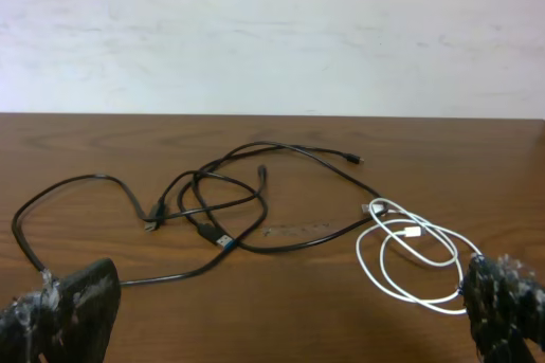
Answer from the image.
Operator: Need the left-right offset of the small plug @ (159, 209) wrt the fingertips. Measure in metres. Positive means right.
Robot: -0.139
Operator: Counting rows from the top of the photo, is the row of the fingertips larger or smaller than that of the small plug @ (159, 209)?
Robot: larger
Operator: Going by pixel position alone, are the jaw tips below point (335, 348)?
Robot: no
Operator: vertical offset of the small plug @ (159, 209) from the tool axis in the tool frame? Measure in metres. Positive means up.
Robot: -0.123
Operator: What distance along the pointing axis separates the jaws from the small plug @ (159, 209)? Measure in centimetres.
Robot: 25.2
